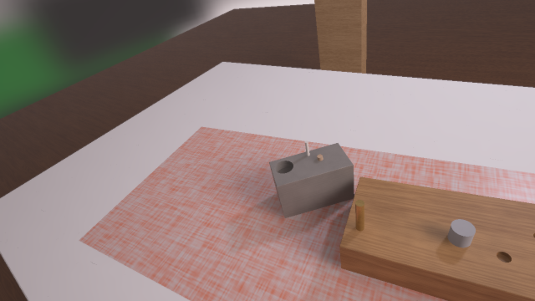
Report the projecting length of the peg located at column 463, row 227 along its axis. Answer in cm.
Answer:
2
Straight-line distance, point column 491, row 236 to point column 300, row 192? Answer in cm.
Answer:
23
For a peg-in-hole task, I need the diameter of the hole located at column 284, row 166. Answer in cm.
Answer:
3
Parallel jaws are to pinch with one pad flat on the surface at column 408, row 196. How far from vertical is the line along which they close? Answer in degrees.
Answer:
0
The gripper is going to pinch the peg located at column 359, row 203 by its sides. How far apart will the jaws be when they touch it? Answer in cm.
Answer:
1
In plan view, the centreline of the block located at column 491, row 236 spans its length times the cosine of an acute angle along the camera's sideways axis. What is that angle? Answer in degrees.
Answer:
25
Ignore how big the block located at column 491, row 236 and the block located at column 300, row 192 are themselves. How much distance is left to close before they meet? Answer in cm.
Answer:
1
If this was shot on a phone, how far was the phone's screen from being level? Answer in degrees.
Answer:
53
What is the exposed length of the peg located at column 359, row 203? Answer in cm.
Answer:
5
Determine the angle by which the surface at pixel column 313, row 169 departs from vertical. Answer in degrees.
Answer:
90
